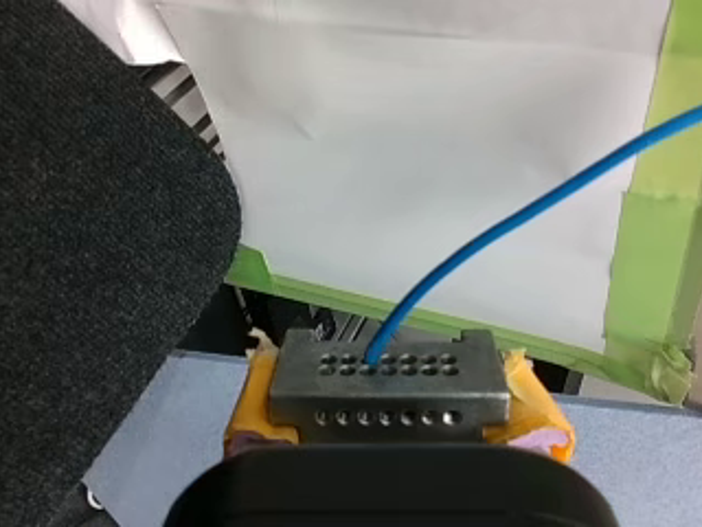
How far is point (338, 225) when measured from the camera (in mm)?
419

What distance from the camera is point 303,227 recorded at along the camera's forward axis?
440 mm

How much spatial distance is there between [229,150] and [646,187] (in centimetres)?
26.3

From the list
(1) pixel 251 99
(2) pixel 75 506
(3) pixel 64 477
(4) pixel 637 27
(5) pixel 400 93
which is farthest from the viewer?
(2) pixel 75 506

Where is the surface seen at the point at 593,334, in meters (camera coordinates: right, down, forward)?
(0.141, 0.041, 0.378)

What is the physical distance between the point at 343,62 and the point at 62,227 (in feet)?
0.58

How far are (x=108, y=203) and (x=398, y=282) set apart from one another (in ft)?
0.59

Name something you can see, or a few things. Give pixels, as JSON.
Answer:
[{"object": "blue cable", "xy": [571, 185]}]

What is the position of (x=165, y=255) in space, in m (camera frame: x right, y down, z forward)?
(-0.112, -0.005, 0.405)

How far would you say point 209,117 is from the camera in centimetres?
44.0

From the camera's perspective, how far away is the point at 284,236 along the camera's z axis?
17.99 inches

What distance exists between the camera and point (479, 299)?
40.2 centimetres

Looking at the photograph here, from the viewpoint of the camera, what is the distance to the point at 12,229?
353 mm

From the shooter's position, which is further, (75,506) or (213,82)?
(75,506)

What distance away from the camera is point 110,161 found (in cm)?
39.3

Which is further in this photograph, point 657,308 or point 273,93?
point 273,93

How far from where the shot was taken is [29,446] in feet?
1.14

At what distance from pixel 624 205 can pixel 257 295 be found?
0.63m
